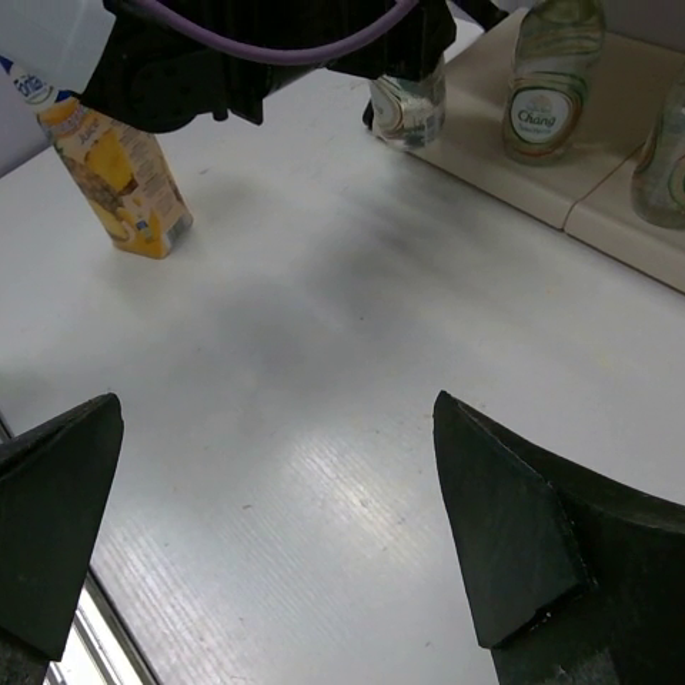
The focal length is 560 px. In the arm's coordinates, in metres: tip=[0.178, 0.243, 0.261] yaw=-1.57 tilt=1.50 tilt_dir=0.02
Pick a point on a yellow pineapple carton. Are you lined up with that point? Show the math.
Yellow pineapple carton: pixel (116, 163)
Going straight down, the gripper lands at: (370, 601)
Offset right in the image ≈ -0.181 m
Offset up in the image ≈ 0.326 m
Image right, in the arm's axes = (cos(yaw), sin(yaw)) = (cos(-1.57), sin(-1.57)) = (0.001, -1.000)
Image up, in the arm's axes = (-sin(yaw), cos(yaw)) = (1.000, 0.001)
Move = offset right × image right + offset up × image up = -0.181 × (0.001, -1.000) + 0.326 × (1.000, 0.001) = (0.326, 0.181) m
Target = tip + move = (0.178, 0.243) + (0.326, 0.181) = (0.504, 0.424) m
Length of the move = √(0.326² + 0.181²) = 0.373 m
Lined up (within 0.02 m)? 0.373 ≥ 0.02, so no
